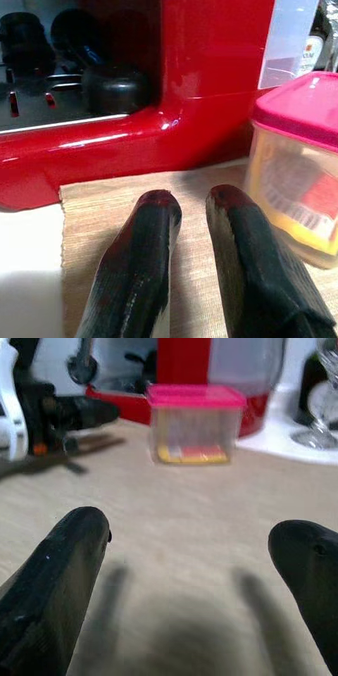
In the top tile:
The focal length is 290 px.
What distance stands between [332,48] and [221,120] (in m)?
0.20

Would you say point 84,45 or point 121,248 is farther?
point 84,45

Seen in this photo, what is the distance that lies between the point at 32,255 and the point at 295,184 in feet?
0.44

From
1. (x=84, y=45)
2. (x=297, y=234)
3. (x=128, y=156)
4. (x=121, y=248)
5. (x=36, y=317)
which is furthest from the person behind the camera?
(x=84, y=45)

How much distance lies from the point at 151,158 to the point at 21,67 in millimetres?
186

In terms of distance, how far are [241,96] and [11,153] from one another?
0.14 m

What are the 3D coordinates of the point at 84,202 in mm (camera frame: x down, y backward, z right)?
(20, -167, -49)

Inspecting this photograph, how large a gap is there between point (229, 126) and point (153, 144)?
0.186 ft

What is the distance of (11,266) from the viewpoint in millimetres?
137

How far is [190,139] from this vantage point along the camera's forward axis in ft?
0.62

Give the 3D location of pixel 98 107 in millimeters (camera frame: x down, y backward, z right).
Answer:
(-40, -186, -46)

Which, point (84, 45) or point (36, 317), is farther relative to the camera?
point (84, 45)

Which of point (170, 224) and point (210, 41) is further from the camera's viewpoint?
point (210, 41)

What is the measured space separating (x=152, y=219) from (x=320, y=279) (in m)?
0.10

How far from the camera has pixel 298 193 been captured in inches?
5.32

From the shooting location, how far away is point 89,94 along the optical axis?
0.19 m

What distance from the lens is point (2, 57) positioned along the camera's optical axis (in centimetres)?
28.9

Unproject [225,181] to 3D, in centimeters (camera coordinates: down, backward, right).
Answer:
(0.9, -18.9, 3.8)

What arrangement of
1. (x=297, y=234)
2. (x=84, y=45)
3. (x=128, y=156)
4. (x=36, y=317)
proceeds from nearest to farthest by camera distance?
(x=36, y=317), (x=297, y=234), (x=128, y=156), (x=84, y=45)

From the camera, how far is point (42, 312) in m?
0.12

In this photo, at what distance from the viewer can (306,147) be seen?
0.12 meters

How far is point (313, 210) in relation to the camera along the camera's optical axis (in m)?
0.13

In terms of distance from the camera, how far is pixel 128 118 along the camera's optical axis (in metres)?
0.18
